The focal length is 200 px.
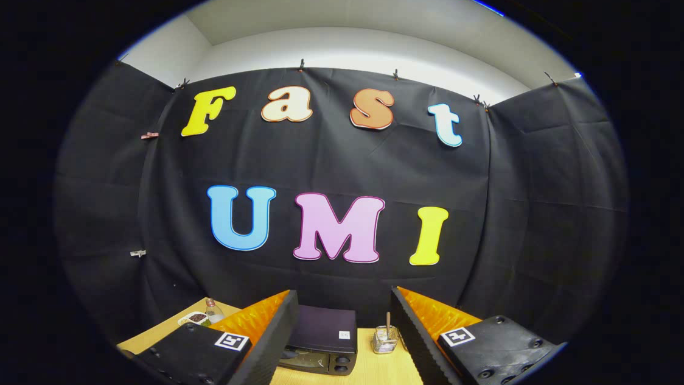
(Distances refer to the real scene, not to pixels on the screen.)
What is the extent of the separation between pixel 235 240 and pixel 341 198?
487 millimetres

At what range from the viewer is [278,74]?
74.8cm

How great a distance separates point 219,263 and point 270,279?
0.260 meters

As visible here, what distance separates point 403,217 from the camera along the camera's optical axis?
0.728m

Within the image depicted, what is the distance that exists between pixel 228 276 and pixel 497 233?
1292 millimetres

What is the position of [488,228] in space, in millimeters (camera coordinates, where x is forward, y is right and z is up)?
(727, 699, -181)

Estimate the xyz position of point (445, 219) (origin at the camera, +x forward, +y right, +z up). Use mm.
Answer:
(732, 431, -124)

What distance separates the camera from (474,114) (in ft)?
2.532

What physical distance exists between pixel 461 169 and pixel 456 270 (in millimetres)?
530

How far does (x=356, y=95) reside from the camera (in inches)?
29.33

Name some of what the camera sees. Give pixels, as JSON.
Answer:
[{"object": "small dish", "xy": [195, 318]}, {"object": "small wire holder", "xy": [384, 341]}, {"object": "toaster oven", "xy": [324, 343]}]

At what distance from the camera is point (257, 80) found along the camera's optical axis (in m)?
0.742

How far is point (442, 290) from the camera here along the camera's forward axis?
0.716 m

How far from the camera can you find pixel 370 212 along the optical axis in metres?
0.721

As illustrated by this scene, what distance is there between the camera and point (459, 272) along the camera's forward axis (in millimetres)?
724
